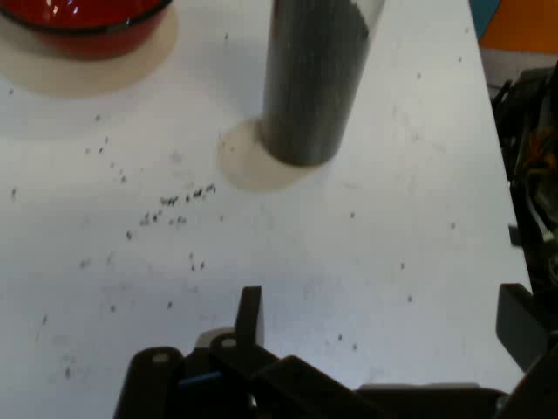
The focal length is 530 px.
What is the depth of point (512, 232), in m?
0.389
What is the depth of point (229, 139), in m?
0.410
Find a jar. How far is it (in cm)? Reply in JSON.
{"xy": [314, 78], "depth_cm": 32.3}
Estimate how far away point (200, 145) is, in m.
0.405
